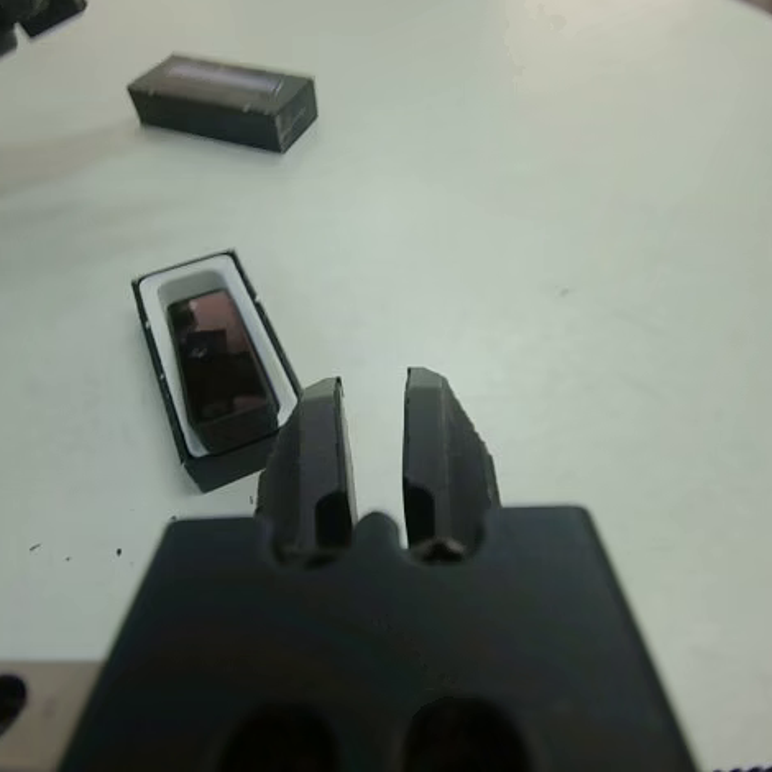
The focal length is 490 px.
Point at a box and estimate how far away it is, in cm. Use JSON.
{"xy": [257, 107], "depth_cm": 29.6}
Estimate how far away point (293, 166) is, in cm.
30.7
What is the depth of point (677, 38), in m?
0.41
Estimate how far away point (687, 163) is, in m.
0.30
